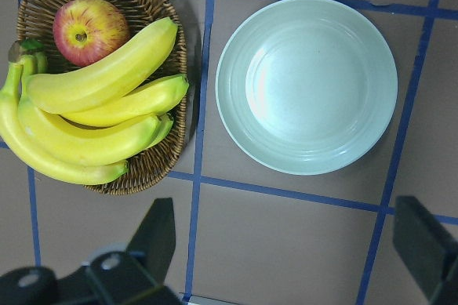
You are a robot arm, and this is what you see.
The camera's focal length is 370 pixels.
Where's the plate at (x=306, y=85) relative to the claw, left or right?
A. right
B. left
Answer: A
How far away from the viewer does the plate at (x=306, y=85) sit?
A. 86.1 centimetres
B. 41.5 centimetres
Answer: B
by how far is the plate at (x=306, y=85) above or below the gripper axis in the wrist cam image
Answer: 1.8 centimetres up
